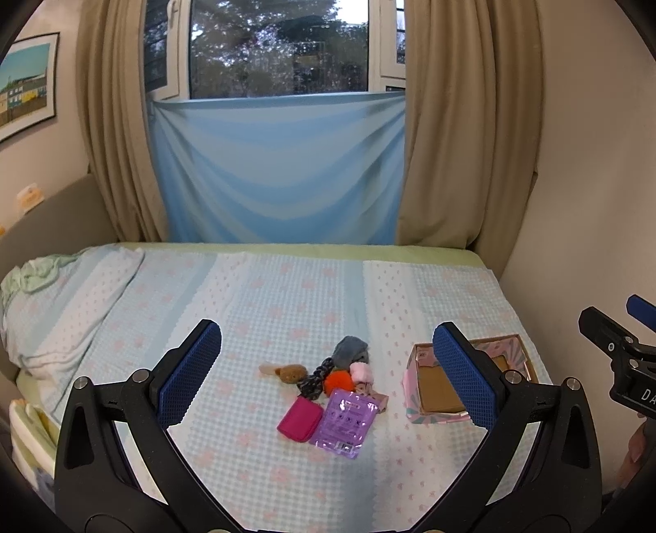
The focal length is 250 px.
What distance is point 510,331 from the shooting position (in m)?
0.64

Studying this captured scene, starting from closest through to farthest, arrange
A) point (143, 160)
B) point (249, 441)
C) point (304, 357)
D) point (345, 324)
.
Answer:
point (249, 441), point (304, 357), point (345, 324), point (143, 160)

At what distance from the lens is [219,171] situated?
1.01 meters

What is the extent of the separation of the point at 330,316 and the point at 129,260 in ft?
2.98

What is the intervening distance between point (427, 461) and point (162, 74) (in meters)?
1.64

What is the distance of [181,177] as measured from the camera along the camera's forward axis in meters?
1.01

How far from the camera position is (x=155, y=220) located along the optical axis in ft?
3.20

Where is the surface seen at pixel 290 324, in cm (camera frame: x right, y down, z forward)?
(-10.9, 19.5, 70.5)

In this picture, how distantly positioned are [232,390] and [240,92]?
42.99 inches

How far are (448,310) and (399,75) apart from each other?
919mm

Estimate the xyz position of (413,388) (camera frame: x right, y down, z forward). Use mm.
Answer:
(188, 289, 475)

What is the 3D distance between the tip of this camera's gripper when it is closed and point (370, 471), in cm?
47.7

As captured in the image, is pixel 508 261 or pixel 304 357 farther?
pixel 508 261

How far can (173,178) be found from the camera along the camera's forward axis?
1.01 m

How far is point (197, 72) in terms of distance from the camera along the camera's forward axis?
2.594 ft

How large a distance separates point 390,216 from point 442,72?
26.77 inches

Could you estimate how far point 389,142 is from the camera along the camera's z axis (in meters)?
0.95

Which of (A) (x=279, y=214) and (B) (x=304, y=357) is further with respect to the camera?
(A) (x=279, y=214)

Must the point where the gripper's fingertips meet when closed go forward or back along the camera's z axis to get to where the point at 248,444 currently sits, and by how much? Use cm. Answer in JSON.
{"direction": "forward", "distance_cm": 27.9}

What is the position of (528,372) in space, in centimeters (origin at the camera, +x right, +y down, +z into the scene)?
(48.4, 28.2, 41.4)

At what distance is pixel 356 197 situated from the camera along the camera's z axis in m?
1.09

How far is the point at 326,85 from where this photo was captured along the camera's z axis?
86.1cm

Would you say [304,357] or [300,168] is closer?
[304,357]

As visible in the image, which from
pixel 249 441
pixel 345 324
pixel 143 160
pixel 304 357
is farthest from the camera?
pixel 143 160

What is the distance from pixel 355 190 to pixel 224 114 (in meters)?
0.66

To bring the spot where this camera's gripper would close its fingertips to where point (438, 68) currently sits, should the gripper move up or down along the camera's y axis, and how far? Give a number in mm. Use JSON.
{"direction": "up", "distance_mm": 668}

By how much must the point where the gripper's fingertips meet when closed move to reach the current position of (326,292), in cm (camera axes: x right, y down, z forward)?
(-0.3, 8.2, 68.2)
